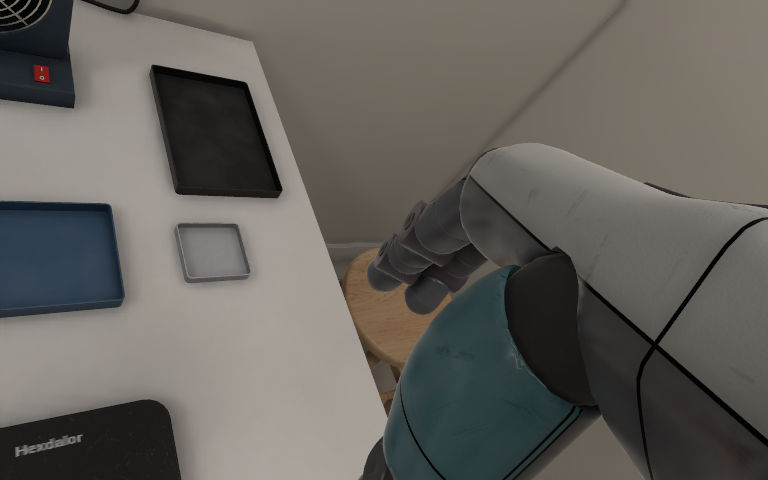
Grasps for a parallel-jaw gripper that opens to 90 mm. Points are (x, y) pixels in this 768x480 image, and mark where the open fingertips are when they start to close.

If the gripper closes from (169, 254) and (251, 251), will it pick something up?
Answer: Yes

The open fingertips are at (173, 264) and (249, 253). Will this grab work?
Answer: Yes

